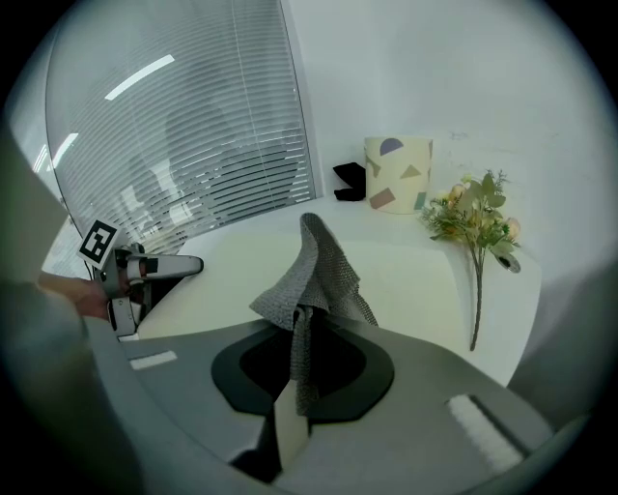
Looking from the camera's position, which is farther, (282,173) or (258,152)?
(282,173)

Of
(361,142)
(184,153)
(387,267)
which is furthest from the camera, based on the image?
(361,142)

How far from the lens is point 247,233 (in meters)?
0.39

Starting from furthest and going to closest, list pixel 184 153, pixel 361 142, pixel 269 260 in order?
pixel 361 142, pixel 184 153, pixel 269 260

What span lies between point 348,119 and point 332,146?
11.2 cm

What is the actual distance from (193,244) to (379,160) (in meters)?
0.58

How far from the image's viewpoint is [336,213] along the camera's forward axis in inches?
15.48

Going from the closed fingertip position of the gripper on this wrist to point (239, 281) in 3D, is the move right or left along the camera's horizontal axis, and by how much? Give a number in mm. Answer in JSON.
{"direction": "left", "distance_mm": 114}

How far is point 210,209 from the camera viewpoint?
1.489ft

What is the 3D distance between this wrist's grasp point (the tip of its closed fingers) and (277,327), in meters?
0.03

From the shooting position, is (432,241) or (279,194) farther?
(279,194)

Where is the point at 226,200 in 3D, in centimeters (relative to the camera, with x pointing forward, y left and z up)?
(46.0, 28.5, 14.7)

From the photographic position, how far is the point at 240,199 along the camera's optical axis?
0.47 m

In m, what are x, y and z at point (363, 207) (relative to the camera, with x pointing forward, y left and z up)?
(0.394, -0.158, 0.101)

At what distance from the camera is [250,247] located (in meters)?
0.33

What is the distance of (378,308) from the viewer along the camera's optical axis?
0.522 feet

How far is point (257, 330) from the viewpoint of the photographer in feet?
0.24

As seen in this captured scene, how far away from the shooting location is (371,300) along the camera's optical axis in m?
0.17

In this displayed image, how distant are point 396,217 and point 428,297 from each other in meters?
0.23

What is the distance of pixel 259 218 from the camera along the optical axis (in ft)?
1.50

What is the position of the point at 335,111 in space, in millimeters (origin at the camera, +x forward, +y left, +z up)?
(371, -89, 422)

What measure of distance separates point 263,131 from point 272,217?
28.1 cm

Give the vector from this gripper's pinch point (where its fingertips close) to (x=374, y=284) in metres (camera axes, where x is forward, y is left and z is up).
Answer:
(0.083, -0.099, -0.006)

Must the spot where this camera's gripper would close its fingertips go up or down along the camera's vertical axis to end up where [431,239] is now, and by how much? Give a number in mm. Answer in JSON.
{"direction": "up", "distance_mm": 60}

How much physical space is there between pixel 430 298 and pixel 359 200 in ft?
1.15

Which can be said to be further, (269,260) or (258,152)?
(258,152)

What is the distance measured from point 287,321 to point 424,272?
0.21m
